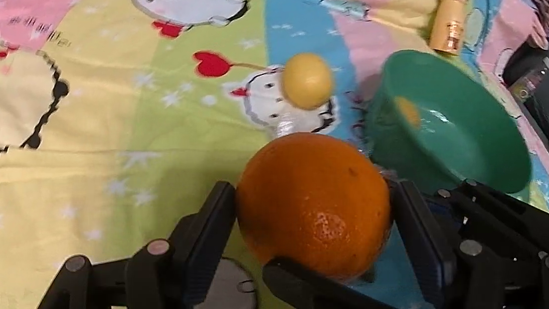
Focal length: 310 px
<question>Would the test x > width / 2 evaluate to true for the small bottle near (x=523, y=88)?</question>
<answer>yes</answer>
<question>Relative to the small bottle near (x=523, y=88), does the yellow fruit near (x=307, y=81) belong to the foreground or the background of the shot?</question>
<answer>the foreground</answer>
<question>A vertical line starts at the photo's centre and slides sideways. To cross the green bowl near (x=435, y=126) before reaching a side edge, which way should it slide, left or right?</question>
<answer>right</answer>
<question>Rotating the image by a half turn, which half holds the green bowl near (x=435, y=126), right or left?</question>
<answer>left</answer>
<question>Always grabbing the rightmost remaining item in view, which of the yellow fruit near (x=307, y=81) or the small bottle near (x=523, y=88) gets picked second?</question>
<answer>the yellow fruit</answer>
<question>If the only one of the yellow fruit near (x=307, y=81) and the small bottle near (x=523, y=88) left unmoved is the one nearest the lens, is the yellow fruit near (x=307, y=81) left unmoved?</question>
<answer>yes</answer>
